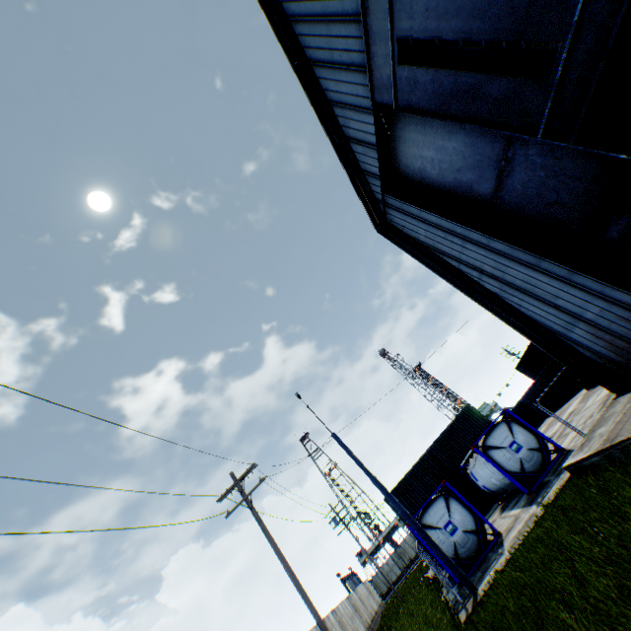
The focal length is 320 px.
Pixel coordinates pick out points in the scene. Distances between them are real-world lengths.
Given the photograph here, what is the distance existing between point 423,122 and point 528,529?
14539 mm

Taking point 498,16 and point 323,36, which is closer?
point 498,16

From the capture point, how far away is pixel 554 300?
10664mm

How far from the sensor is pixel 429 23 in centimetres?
771

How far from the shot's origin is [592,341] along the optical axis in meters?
10.7

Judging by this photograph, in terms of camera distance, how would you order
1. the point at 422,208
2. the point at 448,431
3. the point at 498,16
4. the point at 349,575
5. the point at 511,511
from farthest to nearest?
the point at 349,575
the point at 448,431
the point at 511,511
the point at 422,208
the point at 498,16

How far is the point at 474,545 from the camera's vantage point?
47.5 ft

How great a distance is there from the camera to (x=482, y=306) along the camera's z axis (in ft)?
43.0

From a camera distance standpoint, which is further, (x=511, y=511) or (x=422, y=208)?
(x=511, y=511)

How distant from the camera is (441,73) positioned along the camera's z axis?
27.2 ft

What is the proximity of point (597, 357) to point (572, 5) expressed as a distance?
10.2m

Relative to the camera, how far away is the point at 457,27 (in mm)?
7320

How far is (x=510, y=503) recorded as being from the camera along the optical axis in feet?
58.1

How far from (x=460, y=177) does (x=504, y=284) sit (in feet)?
14.1

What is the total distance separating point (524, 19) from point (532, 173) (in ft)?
12.2

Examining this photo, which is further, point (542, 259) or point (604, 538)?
point (542, 259)

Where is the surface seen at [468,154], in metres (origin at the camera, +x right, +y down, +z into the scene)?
(4.85, -5.10, 9.98)

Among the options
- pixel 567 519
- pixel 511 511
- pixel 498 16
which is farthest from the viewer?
pixel 511 511

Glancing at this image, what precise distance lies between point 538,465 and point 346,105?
18.5 m

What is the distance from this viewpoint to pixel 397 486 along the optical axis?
2886cm

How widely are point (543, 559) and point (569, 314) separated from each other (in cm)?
730

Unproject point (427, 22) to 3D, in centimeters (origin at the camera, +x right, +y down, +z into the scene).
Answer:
(274, -718, 773)

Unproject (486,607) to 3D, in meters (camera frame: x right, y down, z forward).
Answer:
(4.88, 8.35, 9.01)
